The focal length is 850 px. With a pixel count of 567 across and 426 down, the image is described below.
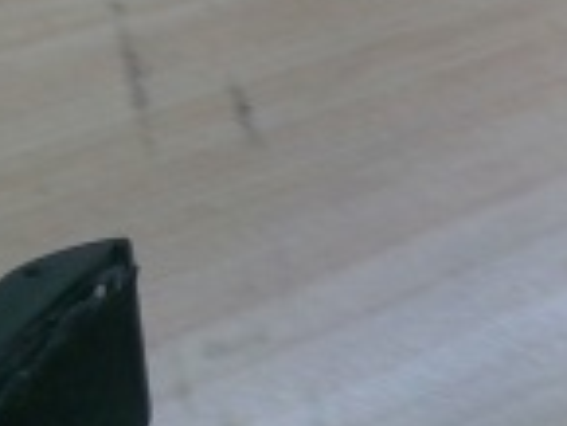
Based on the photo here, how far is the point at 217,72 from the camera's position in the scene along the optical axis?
19.3cm

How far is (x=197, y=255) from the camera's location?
177 millimetres

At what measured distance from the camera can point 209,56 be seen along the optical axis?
0.195 m

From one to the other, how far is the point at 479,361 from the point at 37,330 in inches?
3.91

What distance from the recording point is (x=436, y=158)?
0.174m

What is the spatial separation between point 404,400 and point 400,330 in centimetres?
1.4

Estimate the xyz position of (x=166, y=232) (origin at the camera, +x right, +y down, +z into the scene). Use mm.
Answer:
(-23, 4, 181)

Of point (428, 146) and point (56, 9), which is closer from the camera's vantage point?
point (428, 146)

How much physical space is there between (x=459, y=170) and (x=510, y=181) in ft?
0.035

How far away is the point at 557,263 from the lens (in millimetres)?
160

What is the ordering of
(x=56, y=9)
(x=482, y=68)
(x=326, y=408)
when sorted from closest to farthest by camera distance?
(x=326, y=408) < (x=482, y=68) < (x=56, y=9)

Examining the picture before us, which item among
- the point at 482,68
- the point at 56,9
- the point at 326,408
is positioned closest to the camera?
the point at 326,408

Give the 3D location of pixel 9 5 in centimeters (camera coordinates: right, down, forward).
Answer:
(-6.2, -4.8, 21.2)

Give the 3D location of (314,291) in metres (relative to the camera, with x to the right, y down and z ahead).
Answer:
(0.007, 0.015, 0.169)

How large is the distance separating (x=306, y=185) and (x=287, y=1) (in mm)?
46

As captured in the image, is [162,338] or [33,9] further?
[33,9]

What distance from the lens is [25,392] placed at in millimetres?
74

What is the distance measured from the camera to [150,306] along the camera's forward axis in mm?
175

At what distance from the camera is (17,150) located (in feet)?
0.642

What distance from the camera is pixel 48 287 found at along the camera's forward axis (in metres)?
0.084

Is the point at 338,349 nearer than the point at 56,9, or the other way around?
the point at 338,349

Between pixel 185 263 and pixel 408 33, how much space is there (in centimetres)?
6.9

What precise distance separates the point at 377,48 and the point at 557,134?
0.145ft
